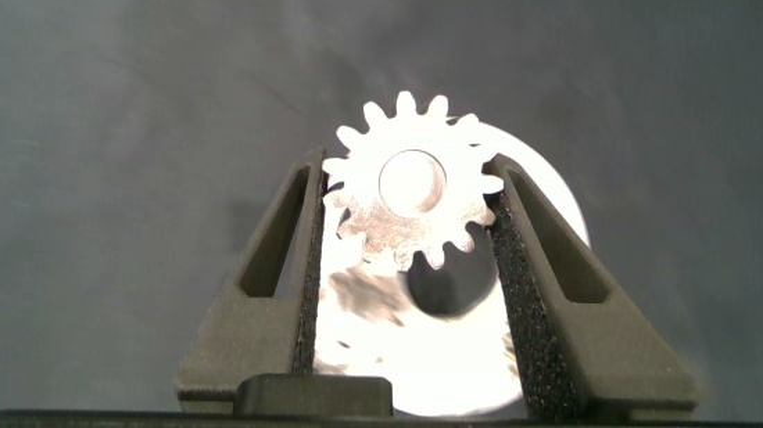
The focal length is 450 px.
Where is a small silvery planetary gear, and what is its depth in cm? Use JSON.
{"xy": [414, 190], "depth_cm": 11.0}
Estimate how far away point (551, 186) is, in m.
0.224
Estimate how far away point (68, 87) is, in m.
0.193
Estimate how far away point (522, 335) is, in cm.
8.9
